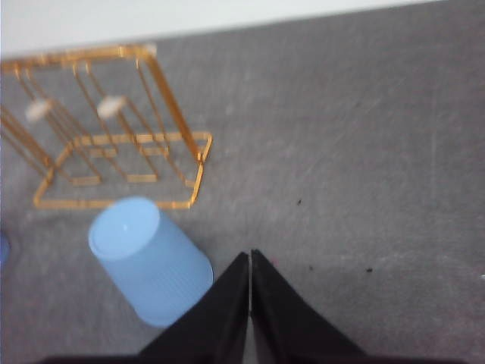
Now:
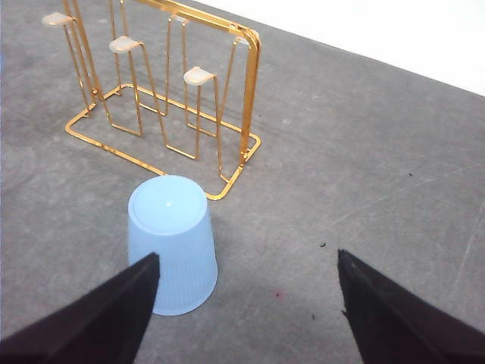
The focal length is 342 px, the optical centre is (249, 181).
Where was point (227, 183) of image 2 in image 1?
[194, 186]
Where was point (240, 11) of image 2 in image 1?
[154, 31]
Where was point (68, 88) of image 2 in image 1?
[25, 170]
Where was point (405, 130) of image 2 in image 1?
[339, 67]
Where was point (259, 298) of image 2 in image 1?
hidden
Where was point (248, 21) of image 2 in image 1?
[164, 37]
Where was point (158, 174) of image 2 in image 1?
hidden
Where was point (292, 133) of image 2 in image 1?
[238, 116]
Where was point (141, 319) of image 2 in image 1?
on the gripper
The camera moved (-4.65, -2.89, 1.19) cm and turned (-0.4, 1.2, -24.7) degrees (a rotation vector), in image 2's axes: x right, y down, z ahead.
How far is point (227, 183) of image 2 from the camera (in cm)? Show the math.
Same point in image 1: (194, 186)
Lens distortion: small
With the camera's turn undone = (194, 186) rotated by (0.4, -1.2, 24.7) degrees = (190, 159)
Shift in x = 190 - 227 = -37 px
Pixels from centre = 190 - 249 = -59 px
Depth = (focal length * move right - pixels from centre * move ahead) / shift = (342 * (-4.65) - (-59) * 1.19) / (-37) = (-1590.3 - (-70.21)) / (-37) = -1520.09 / (-37) = 41.1 cm
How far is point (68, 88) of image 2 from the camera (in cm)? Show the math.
Same point in image 1: (25, 170)
Lens distortion: small
With the camera's turn undone = (25, 170) rotated by (0.4, -1.2, 24.7) degrees = (41, 72)
Shift in x = 41 - 68 = -27 px
Pixels from centre = 41 - 249 = -208 px
Depth = (focal length * move right - pixels from centre * move ahead) / shift = (342 * (-4.65) - (-208) * 1.19) / (-27) = (-1590.3 - (-247.52)) / (-27) = -1342.78 / (-27) = 49.7 cm
